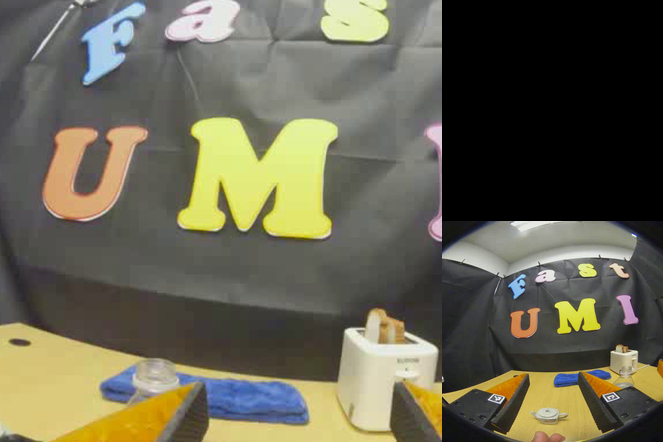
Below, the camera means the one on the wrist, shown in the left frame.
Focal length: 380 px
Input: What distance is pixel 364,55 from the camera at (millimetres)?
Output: Depth: 874 mm.
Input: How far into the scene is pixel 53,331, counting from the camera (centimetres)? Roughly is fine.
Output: Maybe 93 cm.
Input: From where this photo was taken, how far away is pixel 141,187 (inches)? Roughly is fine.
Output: 37 in or so.
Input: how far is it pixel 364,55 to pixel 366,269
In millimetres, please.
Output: 669 mm or so.
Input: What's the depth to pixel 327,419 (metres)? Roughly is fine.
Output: Roughly 0.53 m.
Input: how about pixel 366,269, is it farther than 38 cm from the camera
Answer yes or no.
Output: Yes
